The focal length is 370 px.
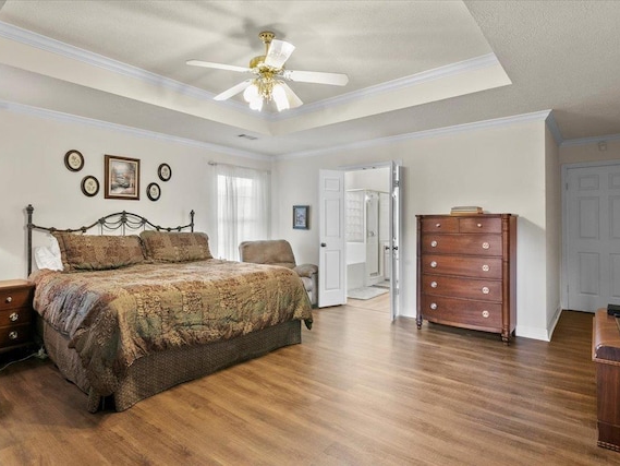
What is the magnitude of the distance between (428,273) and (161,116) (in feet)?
11.8

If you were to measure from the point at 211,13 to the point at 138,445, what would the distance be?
289 centimetres

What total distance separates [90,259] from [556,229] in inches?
227

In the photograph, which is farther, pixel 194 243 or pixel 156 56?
pixel 194 243

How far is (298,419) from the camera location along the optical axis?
241cm

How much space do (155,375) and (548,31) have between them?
142 inches

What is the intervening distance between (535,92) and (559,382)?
101 inches

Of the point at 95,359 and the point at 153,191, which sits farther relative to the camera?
the point at 153,191

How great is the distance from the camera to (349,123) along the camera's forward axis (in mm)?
4571

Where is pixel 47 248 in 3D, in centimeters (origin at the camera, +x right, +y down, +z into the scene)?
(-283, 16, 394)

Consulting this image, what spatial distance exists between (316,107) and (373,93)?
0.82m

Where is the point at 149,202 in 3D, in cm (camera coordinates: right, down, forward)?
(-217, -41, 498)

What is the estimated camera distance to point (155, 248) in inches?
172

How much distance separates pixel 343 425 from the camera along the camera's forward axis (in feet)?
7.73

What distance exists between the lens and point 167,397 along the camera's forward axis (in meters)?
2.70

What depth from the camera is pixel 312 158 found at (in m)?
6.28

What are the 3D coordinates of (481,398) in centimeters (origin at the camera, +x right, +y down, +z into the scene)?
(124, 120, 272)

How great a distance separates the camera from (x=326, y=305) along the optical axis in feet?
18.8

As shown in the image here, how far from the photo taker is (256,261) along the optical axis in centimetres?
568

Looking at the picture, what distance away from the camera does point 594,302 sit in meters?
5.43

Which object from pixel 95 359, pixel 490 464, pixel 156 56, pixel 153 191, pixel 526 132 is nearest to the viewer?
pixel 490 464

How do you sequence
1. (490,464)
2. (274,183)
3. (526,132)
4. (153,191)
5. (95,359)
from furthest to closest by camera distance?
(274,183) → (153,191) → (526,132) → (95,359) → (490,464)

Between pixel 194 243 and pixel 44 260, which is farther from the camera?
pixel 194 243
